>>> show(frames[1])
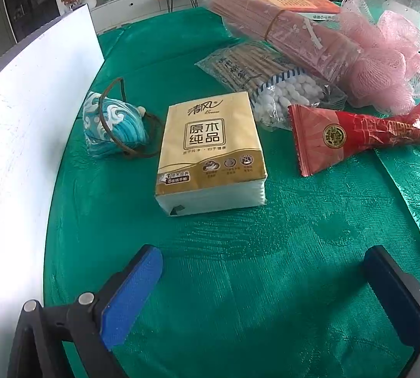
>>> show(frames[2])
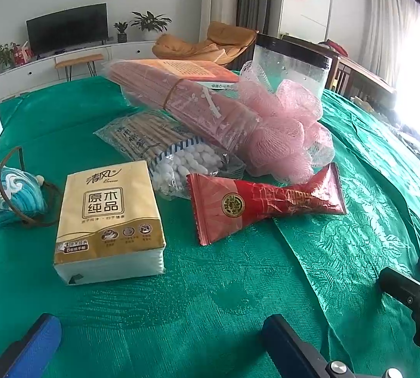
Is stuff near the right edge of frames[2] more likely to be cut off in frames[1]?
Yes
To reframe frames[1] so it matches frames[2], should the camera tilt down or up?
Up
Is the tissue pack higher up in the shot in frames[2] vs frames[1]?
No
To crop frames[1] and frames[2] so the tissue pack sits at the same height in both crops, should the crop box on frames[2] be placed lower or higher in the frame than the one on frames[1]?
Lower
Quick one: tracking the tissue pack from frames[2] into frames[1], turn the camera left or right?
Right
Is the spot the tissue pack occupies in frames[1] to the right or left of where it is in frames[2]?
Right
